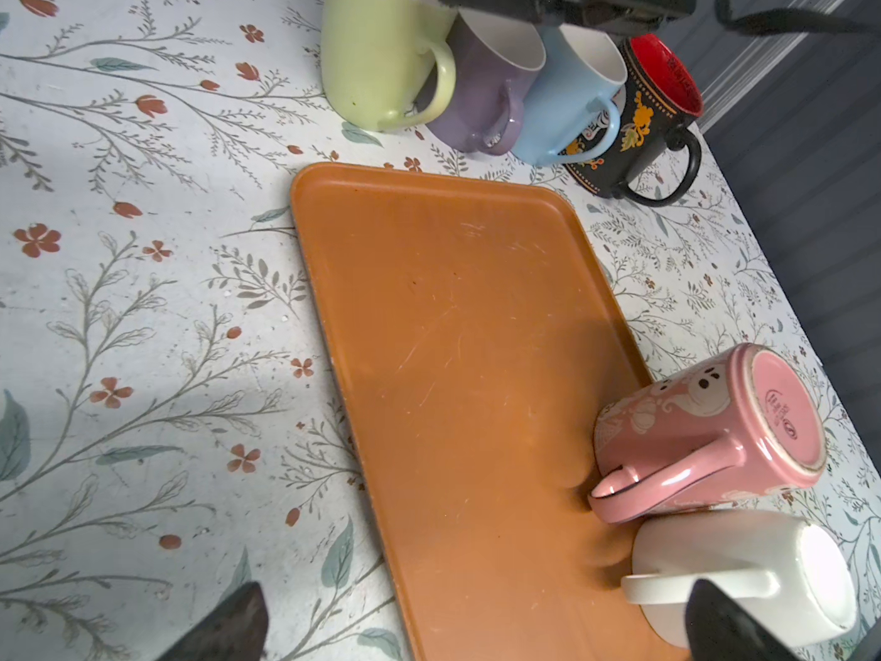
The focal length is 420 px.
If the white mug at 766,555 were turned to face away from the pale green mug at 385,26, which way would it face in the image, left or right?
right

When the gripper slides sideways to push the pale green mug at 385,26, which side of the gripper trails, left or right, from the camera's view?
right

If I tell the robot to shift its gripper rightward in the camera frame, will that help it reach the white mug at 766,555?
yes

Dragging both straight at the camera, does the white mug at 766,555 reach it before the blue mug at 582,76?
yes

If a sensor reports each object's distance from the lens in meters, which reading would be lower, the blue mug at 582,76 or the white mug at 766,555?
the white mug

Which side of the blue mug at 582,76 is its near side to the gripper, left or right, as the camera sees it?
left

